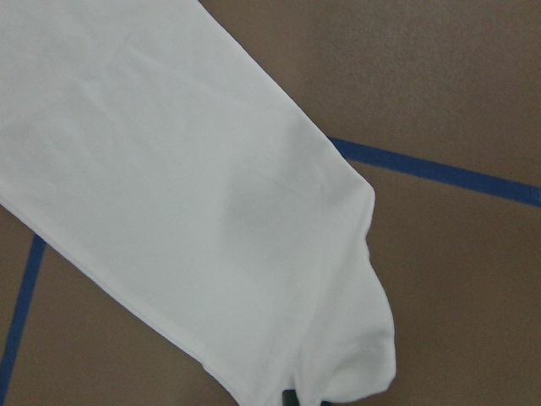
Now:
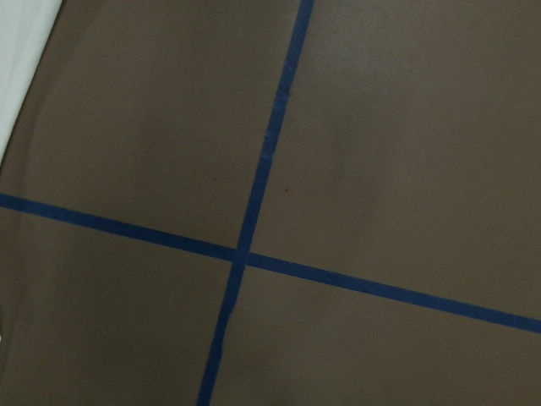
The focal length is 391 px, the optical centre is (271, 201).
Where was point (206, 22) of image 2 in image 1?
out of view
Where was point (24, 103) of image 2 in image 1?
out of view
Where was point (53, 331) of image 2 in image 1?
out of view
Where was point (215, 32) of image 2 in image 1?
out of view
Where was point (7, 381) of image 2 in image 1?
out of view
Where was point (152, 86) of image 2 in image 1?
out of view
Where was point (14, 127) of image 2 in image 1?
out of view
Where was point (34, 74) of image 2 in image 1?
out of view
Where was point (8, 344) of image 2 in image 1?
out of view
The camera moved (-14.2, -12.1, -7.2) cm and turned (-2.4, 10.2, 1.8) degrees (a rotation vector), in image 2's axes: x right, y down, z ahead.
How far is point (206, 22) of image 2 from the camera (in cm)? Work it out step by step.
In image 1: out of view, so can't triangulate
Depth by eye ~ 29.2 cm
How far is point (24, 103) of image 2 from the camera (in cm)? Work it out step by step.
In image 1: out of view, so can't triangulate
Depth by eye ~ 28.7 cm
